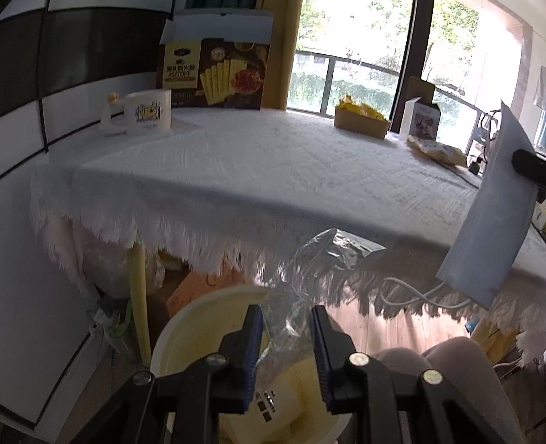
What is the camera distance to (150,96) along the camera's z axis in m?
0.38

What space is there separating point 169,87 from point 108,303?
676mm

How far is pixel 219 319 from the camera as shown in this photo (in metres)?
0.30

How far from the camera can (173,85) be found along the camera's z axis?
618mm

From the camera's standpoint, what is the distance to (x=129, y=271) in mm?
487

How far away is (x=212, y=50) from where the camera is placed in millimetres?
572

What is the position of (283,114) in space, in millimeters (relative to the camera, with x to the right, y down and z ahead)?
(29, -321, 685)

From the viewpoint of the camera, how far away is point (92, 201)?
0.30 m

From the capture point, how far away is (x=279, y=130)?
0.50 m

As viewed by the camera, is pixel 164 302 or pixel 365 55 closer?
pixel 164 302

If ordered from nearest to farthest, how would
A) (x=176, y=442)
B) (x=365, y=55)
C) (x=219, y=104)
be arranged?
(x=176, y=442)
(x=219, y=104)
(x=365, y=55)

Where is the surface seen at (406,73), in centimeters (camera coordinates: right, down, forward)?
(47.4, -56.3, 69.0)

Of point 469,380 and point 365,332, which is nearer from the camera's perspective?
point 469,380

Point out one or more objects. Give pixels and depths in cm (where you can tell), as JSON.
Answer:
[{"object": "cream waste bin", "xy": [191, 332], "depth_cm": 27.6}, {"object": "crumpled clear plastic bag", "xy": [320, 264]}]

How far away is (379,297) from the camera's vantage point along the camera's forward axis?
0.26 meters

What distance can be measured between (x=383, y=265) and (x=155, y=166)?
0.975 feet

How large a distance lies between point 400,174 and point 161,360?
446 mm

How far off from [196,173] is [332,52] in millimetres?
2360
